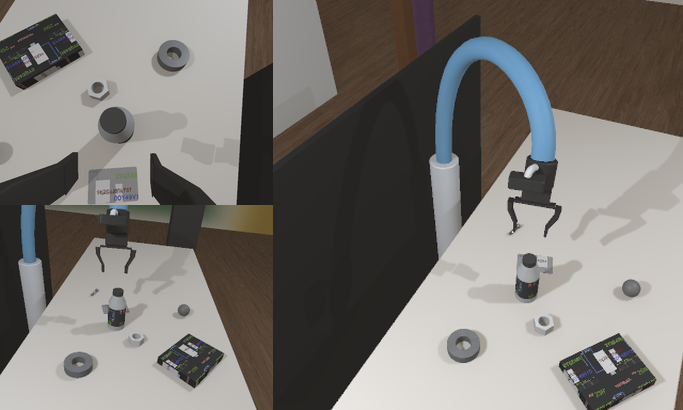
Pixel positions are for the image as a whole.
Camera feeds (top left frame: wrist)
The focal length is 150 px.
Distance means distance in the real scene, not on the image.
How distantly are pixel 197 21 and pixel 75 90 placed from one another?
335 millimetres

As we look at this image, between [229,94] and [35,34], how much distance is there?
43.3 centimetres

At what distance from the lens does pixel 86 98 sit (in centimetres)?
29.8

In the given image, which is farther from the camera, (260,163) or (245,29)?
(260,163)

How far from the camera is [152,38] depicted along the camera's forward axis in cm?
34.3

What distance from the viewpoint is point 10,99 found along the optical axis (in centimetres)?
29.2

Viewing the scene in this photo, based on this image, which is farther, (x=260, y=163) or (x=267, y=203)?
(x=260, y=163)

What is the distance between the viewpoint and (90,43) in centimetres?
33.5

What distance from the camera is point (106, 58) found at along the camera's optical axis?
32.5cm

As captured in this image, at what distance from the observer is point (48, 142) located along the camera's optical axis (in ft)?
0.894

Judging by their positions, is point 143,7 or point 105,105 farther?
point 143,7

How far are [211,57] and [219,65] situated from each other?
0.025 metres

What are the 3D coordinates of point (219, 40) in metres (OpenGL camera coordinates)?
(0.198, 0.148, -0.348)

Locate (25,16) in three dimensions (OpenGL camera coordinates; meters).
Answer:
(-0.268, 0.206, -0.349)

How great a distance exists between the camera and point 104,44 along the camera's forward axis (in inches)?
13.19

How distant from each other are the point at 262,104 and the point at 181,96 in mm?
520

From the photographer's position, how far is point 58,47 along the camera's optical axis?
0.992ft
